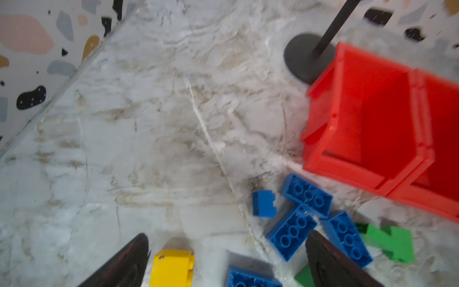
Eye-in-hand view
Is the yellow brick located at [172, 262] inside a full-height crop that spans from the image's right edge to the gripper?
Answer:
no
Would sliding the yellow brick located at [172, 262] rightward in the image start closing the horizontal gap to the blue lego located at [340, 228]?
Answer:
yes
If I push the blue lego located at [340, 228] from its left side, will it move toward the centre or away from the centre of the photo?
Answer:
away from the centre
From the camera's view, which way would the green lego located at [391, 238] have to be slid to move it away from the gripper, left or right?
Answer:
right
